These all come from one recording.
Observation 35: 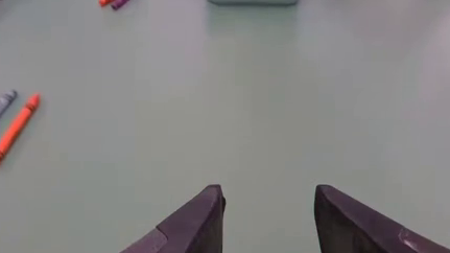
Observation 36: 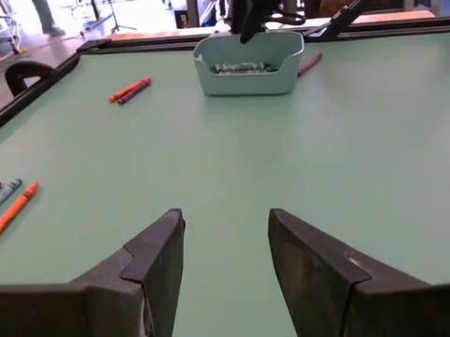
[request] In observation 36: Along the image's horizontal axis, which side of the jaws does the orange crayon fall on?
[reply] Left
